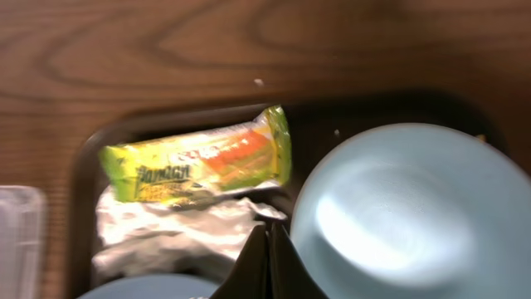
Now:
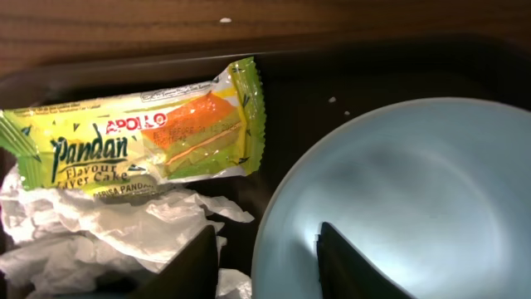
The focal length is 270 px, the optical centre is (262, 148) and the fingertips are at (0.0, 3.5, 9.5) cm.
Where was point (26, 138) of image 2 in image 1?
[119, 166]
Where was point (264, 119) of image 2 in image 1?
[290, 146]
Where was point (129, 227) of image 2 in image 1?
[198, 225]
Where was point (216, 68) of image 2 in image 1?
[255, 112]
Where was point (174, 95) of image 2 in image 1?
[225, 132]
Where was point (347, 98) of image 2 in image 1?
[347, 130]
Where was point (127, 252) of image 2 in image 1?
[198, 242]
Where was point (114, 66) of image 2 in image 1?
[180, 115]
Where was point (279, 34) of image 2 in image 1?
[297, 89]
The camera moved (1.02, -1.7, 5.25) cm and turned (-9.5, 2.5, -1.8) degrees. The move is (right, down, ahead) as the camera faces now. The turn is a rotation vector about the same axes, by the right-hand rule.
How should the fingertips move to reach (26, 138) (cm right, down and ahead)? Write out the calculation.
Match in image 1: (119, 166)
Lens distortion: small
With the camera's turn undone = (119, 166) rotated by (9.5, -2.5, 1.8) degrees = (103, 116)
Parallax in x = 103 - 26 = 77 px
Pixels from centre = 103 - 262 = -159 px
Depth = (focal length * move right - pixels from centre * move ahead) / parallax = (270 * 1.02 - (-159) * 5.25) / 77 = (275.4 - (-834.75)) / 77 = 1110.15 / 77 = 14.4 cm
Right of the camera ~ -12.8 cm
Down from the camera ~ -0.5 cm
Offset = (right, down, depth) - fingertips = (-12.8, -0.5, 14.4) - (0.0, 3.5, 9.5) = (-12.8, -4.0, 4.9) cm
Between the fingers? no
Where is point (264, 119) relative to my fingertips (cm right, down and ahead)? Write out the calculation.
Match in image 1: (290, 146)
Lens distortion: small
With the camera's turn undone = (290, 146) rotated by (9.5, -2.5, 1.8) degrees = (279, 102)
Parallax in y = 102 - 119 = -17 px
Pixels from centre = 102 - 148 = -46 px
Depth = (focal length * move down - pixels from centre * move ahead) / parallax = (270 * (-1.7) - (-46) * 5.25) / (-17) = (-459 - (-241.5)) / (-17) = -217.5 / (-17) = 12.8 cm
Right of the camera = (x - centre x) * depth / focal length = (264 - 262) * 12.8 / 270 = 0.1 cm
Down from the camera = (y - centre y) * depth / focal length = (119 - 148) * 12.8 / 270 = -1.4 cm
Offset = (right, down, depth) - fingertips = (0.1, -1.4, 12.8) - (0.0, 3.5, 9.5) = (0.1, -4.9, 3.3) cm
Between the fingers? no
